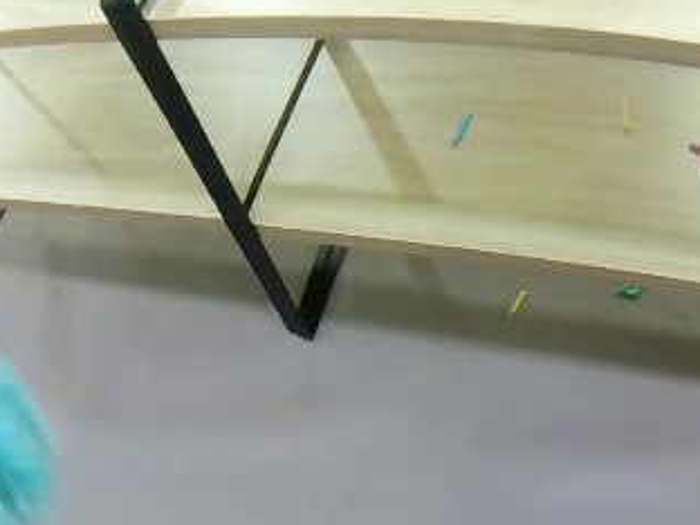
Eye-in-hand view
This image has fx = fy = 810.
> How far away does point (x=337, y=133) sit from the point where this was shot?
58cm.
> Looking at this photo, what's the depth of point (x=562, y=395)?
60cm.
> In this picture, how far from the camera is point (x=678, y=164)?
50cm.
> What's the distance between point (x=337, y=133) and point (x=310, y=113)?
3cm.
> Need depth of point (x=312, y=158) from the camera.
57cm.
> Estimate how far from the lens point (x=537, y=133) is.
54cm.
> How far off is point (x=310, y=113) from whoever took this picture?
60cm.
